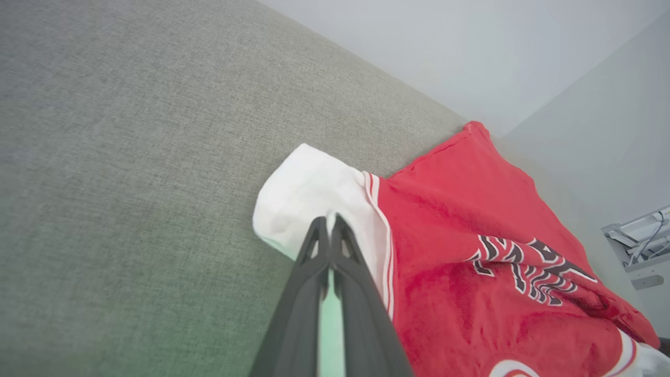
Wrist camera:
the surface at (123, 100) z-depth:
148 millimeters
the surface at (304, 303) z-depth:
65 millimeters
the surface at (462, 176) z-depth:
254 millimeters
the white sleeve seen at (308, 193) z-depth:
156 millimeters
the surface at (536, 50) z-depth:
528 millimeters
